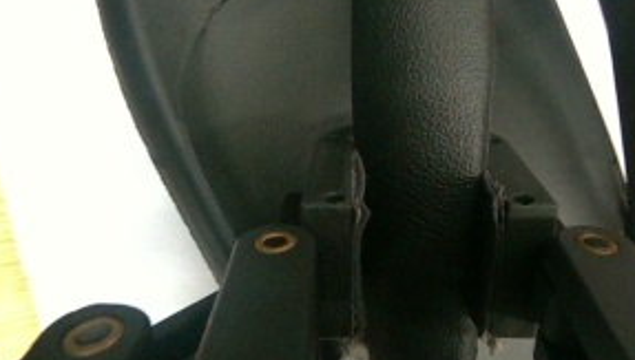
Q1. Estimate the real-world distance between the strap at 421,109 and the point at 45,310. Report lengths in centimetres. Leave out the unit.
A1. 16.2

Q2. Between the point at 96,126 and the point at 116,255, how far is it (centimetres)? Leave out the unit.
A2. 4.7

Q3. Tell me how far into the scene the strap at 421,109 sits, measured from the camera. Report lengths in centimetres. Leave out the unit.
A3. 8.3

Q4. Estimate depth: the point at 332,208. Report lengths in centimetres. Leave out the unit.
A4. 7.7

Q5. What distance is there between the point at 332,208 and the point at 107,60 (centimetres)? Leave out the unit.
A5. 14.2

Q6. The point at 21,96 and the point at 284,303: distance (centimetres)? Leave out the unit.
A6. 16.2

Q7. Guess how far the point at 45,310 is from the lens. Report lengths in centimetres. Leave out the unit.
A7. 18.2

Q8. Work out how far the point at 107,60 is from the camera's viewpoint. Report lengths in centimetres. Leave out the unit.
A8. 18.4

